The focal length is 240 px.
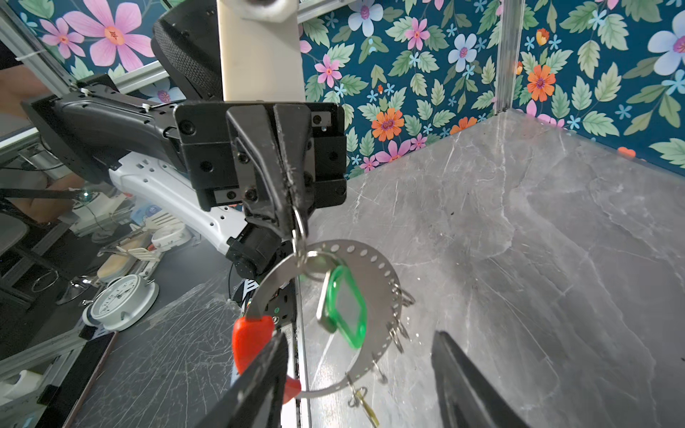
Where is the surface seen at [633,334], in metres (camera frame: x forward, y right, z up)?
(0.297, 0.339, -0.150)

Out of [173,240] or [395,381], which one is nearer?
[395,381]

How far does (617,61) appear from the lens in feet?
1.556

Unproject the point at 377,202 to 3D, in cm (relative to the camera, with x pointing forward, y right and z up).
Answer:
(61.1, 4.7, 1.1)

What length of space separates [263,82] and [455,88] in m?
0.732

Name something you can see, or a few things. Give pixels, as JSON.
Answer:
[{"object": "small ring", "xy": [299, 228]}]

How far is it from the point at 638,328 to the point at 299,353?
465 mm

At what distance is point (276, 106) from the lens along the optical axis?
0.137 meters

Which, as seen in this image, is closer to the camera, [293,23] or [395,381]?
[293,23]

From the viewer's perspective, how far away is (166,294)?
578 mm

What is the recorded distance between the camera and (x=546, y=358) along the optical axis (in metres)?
0.305

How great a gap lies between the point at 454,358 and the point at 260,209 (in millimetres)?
116

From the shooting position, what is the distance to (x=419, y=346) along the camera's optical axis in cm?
35.6

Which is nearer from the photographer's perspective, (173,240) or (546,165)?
(546,165)

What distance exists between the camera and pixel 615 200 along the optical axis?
0.427 meters

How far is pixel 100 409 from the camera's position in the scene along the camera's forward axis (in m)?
0.424

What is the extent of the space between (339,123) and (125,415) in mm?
585

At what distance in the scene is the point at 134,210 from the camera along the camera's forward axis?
2.353 ft
